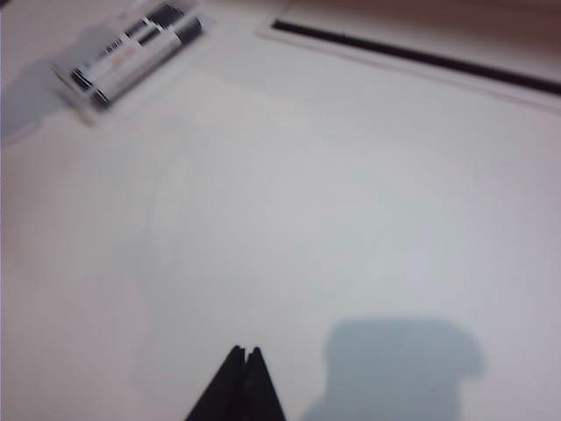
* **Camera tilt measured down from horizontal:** 55 degrees
